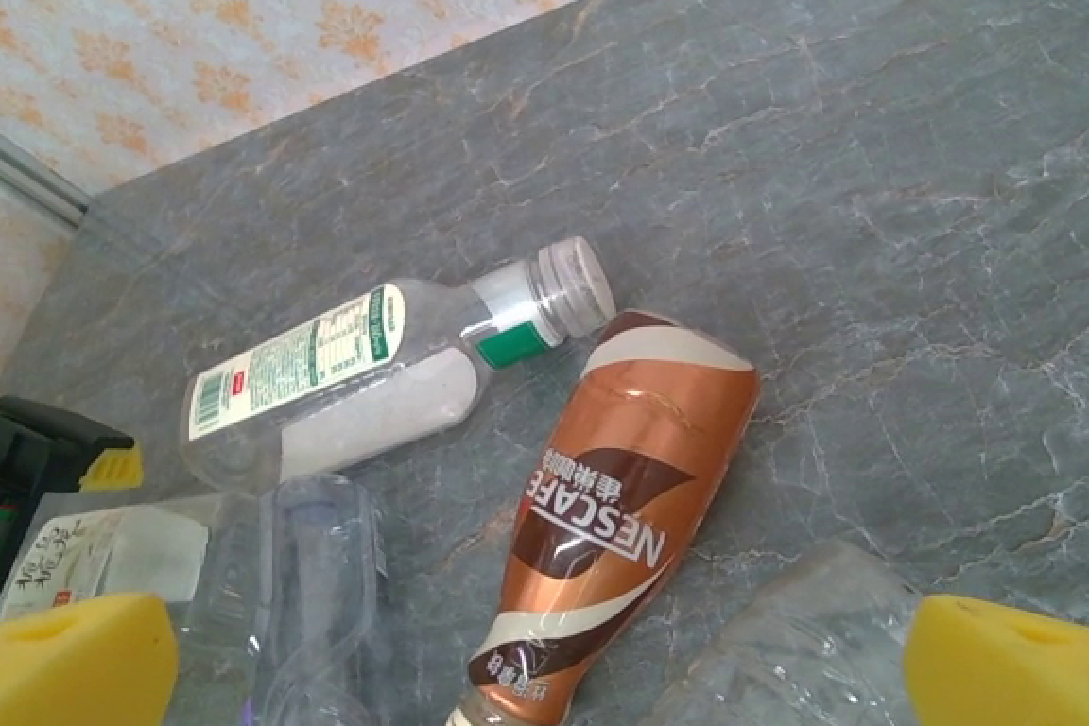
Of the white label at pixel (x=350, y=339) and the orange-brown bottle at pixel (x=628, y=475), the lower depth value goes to the orange-brown bottle.
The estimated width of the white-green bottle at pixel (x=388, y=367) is 6.8 centimetres.
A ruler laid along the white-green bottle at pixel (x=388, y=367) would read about 20.6 centimetres.
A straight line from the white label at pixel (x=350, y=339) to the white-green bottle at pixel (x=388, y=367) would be 2.4 centimetres long.
